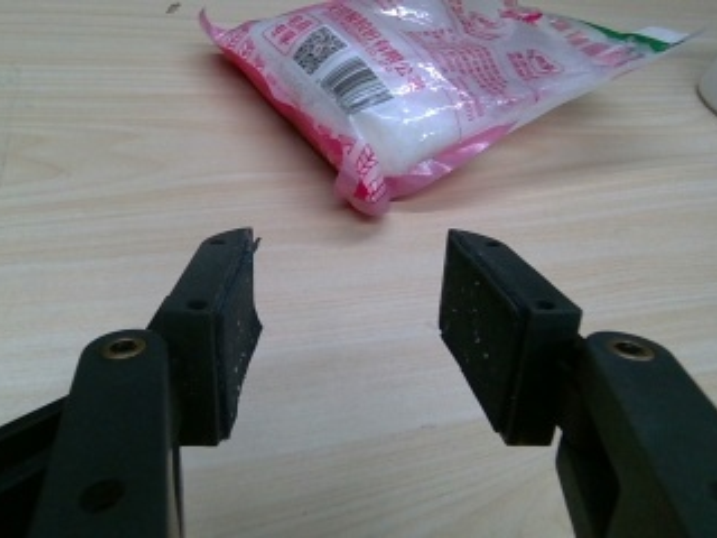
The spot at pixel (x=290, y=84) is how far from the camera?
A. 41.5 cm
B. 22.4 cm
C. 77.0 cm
B
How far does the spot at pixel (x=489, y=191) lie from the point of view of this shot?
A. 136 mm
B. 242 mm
B
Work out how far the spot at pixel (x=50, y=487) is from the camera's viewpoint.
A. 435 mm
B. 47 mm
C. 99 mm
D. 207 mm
B
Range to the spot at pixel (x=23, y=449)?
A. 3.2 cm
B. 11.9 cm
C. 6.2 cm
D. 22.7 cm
C
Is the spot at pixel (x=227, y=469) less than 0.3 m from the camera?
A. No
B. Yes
B
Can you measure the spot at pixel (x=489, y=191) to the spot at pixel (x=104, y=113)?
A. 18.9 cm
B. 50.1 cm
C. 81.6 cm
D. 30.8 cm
A
